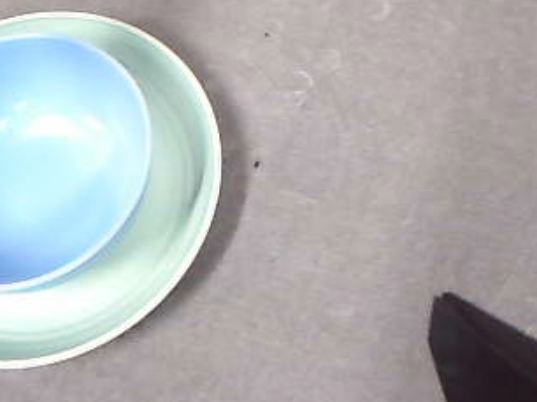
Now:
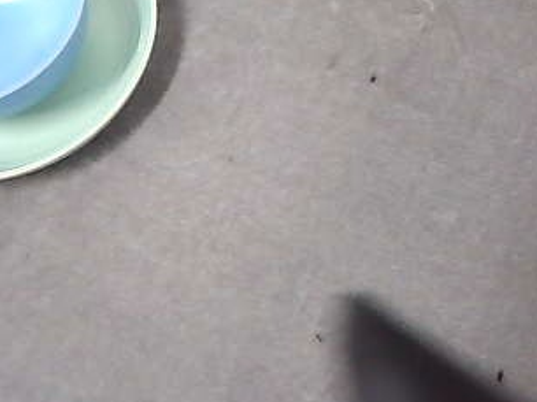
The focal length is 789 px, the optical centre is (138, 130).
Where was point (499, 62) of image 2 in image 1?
[383, 136]
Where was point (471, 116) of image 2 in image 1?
[359, 198]
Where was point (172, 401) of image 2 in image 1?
out of view
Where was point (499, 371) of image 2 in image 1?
out of view
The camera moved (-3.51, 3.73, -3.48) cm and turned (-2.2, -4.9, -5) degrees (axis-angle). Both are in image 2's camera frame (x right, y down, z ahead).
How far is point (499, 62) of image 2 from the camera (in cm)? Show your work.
Same point in image 1: (383, 136)
Lens distortion: small
With the camera's turn undone = (383, 136) rotated by (2.2, 4.9, 5) degrees = (459, 130)
Shift in y = 130 - 62 = 68 px
Pixels from centre = 130 - 130 = 0 px
Depth = (focal length * move down - pixels from centre * move ahead) / shift = (789 * 3.73 - 0 * (-3.48)) / 68 = (2942.97 - 0) / 68 = 2942.97 / 68 = 43.3 cm
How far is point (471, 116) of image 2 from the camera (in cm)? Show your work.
Same point in image 1: (359, 198)
Lens distortion: small
With the camera's turn undone = (359, 198) rotated by (2.2, 4.9, 5) degrees = (427, 192)
Shift in y = 192 - 116 = 76 px
Pixels from centre = 192 - 130 = 62 px
Depth = (focal length * move down - pixels from centre * move ahead) / shift = (789 * 3.73 - 62 * (-3.48)) / 76 = (2942.97 - (-215.76)) / 76 = 3158.73 / 76 = 41.6 cm
